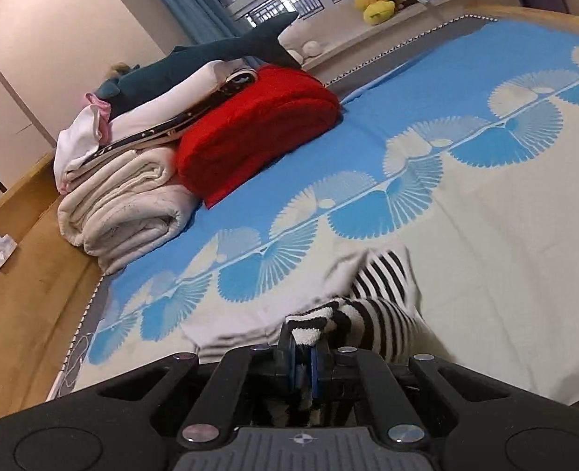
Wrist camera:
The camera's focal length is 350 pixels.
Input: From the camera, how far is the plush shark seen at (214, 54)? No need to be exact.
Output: 43 inches, roughly.
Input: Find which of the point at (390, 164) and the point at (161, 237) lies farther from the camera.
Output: The point at (161, 237), it's more distant.
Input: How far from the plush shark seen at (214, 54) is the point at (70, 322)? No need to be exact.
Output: My estimate is 45 inches.
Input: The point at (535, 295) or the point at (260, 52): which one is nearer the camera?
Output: Closer: the point at (535, 295)
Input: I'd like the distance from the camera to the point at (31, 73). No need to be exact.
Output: It's about 51 inches away.
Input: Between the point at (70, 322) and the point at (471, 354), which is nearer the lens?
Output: Should be the point at (471, 354).
